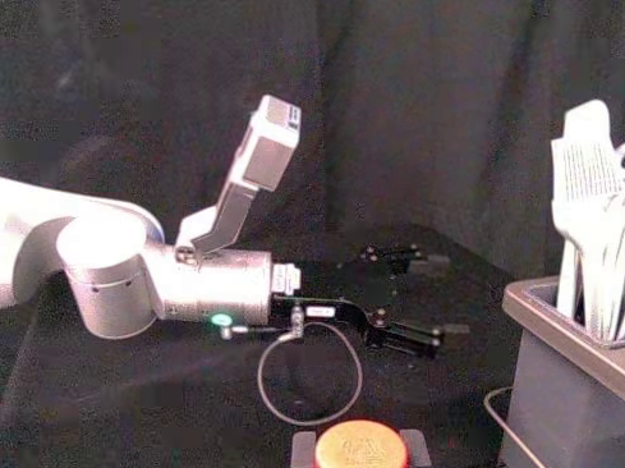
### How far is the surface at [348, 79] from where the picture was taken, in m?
0.761 metres

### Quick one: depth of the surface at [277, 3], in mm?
703 millimetres

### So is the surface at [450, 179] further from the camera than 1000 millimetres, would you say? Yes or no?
No

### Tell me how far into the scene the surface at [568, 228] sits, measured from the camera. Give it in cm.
24.5 centimetres

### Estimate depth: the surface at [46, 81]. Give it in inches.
27.2 inches

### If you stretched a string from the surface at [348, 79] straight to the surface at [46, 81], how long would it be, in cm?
41.6 centimetres

